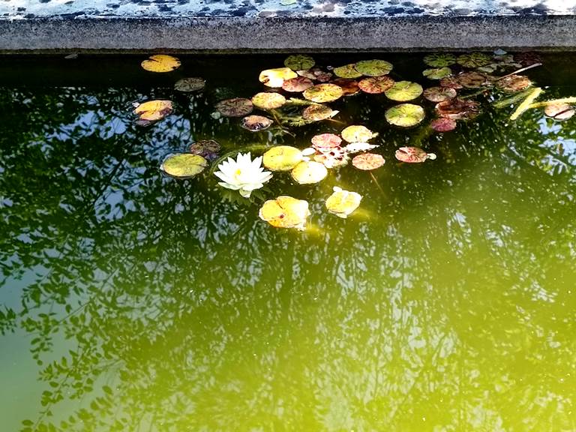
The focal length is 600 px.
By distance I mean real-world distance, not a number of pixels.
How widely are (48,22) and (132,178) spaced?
1037 millimetres

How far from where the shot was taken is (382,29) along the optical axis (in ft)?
8.43

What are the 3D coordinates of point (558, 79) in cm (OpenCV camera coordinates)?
(111, -56, 247)

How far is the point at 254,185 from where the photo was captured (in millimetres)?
1925

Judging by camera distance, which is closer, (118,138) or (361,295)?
(361,295)

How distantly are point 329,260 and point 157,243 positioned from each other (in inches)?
20.5

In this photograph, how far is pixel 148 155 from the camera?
2148 mm

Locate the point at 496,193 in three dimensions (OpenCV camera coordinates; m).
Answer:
(0.67, -0.07, 1.92)

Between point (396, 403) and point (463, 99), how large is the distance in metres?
1.38

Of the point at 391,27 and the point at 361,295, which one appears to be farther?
the point at 391,27

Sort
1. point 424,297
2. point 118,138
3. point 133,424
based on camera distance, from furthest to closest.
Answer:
1. point 118,138
2. point 424,297
3. point 133,424

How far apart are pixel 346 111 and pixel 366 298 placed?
0.94m

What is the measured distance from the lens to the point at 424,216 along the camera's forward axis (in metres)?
1.85

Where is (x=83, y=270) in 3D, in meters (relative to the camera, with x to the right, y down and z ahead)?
(-0.59, 0.16, 1.73)

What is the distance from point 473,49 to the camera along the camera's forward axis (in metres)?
2.62

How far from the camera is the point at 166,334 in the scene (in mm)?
1565

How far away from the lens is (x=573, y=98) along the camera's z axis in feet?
7.64

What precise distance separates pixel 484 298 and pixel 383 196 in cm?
48

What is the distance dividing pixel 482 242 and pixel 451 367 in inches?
17.5

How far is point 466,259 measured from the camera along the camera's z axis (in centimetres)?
172

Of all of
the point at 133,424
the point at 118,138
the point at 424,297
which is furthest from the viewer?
the point at 118,138

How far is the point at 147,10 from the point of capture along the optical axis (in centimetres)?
265

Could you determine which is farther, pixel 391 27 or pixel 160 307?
pixel 391 27
